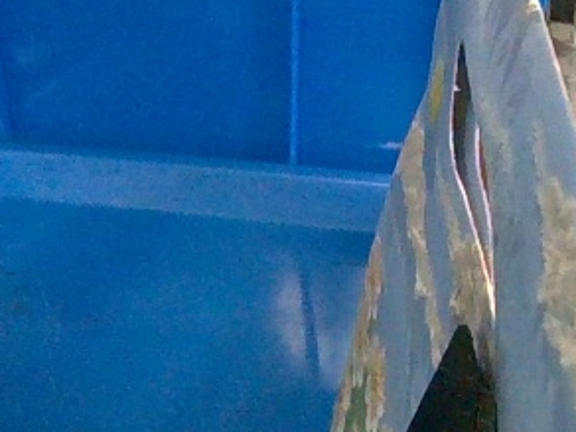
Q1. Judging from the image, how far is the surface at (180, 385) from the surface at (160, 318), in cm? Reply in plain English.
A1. The surface at (180, 385) and the surface at (160, 318) are 4.9 cm apart.

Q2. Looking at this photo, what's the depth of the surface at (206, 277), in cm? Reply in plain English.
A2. The camera sees the surface at (206, 277) at a depth of 44.1 cm.

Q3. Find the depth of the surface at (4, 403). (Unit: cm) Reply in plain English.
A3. The surface at (4, 403) is at a depth of 37.1 cm.

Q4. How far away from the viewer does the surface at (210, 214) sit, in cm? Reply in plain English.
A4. Judging by eye, the surface at (210, 214) is 49.4 cm from the camera.

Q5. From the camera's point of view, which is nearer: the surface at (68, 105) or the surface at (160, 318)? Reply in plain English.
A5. Looking at the surface at (68, 105) and the surface at (160, 318), what sits nearer the lens is the surface at (160, 318).

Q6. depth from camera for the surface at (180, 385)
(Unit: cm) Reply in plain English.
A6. Looking through the camera, the surface at (180, 385) is about 37.4 cm away.

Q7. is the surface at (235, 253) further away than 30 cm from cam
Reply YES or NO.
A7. YES.

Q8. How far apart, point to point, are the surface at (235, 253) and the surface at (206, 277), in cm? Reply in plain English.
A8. The surface at (235, 253) and the surface at (206, 277) sit about 2.6 cm from each other.

